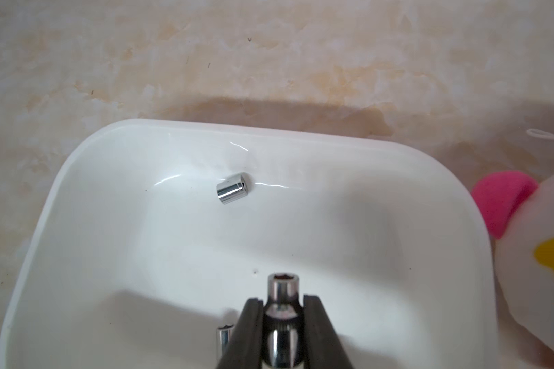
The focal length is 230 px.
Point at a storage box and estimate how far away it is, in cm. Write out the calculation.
Location: (270, 133)
Edge pixels: (26, 256), (490, 256)
Apparent size = 490 - 26 = 464 px
Real size: about 25.0 cm
Distance from the camera = focal length * real size / apparent size = 230 * 25.0 / 464 = 12.4 cm
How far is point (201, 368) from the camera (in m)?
0.169
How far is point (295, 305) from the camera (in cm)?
8.9
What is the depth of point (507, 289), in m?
0.128
